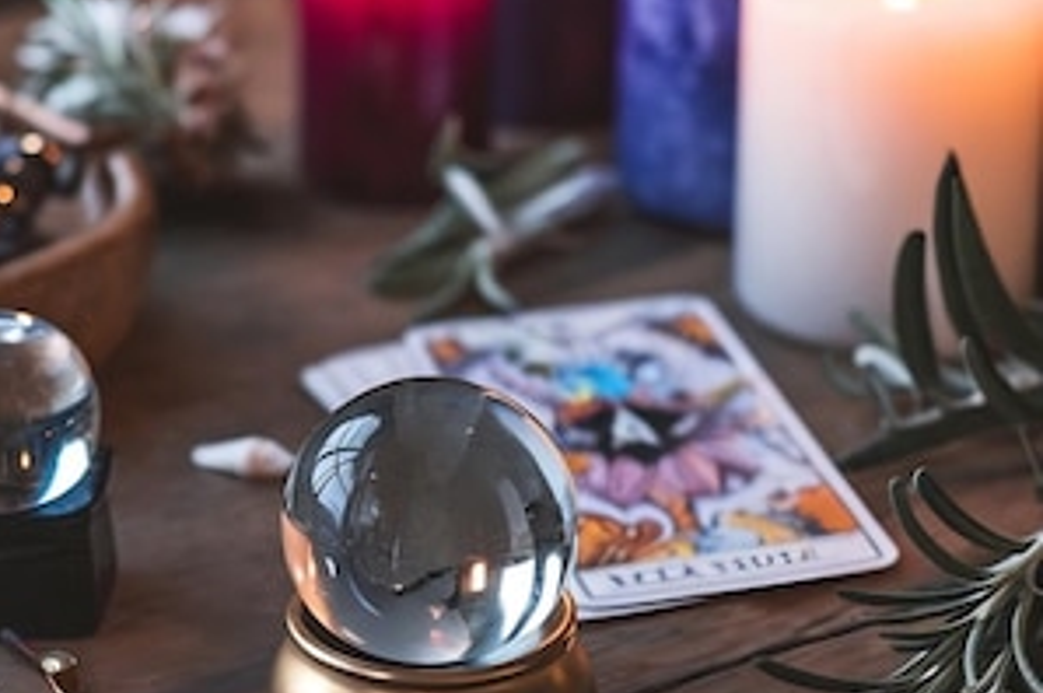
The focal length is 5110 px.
how big is the tarot card at [656, 449] lengthwise
Answer in feet. Digits only.
0.4
Okay, the tarot card at [656, 449] versus the crystal ball at [432, 523]: which one's closer to the camera?
crystal ball
Could you tell me the width of the crystal ball at [432, 523]? Answer in feet. Digits only.
0.2
For a 0.1 ft opening, is the dried flower sprig at [488, 222] narrow enough?
No.
Distance, the crystal ball at [432, 523] to the tarot card at [656, 449]? Answer in feet. Digits only.
0.6
Does the tarot card at [656, 449] stretch wider than 0.4 ft?
No.
